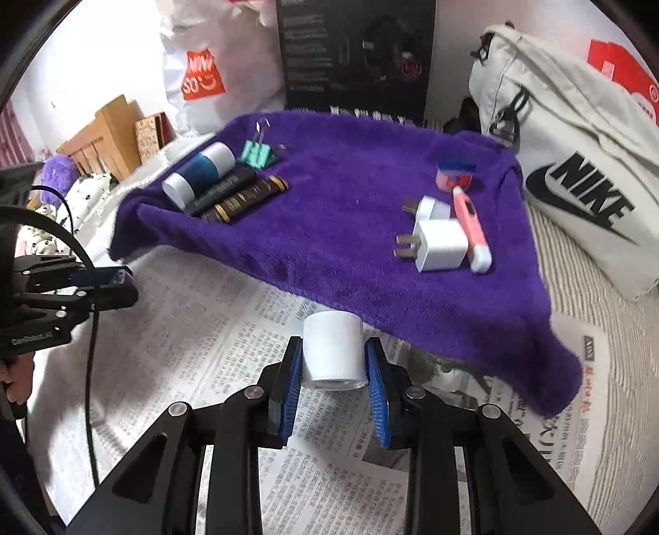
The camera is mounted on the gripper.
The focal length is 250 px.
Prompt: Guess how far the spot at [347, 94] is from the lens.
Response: 284 millimeters

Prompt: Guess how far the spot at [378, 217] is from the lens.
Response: 189 millimeters

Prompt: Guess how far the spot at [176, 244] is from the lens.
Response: 183 millimeters

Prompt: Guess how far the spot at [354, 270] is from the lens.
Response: 120 millimeters

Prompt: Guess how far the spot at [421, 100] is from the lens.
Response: 254 millimeters

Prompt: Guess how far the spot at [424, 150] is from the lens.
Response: 229 millimeters

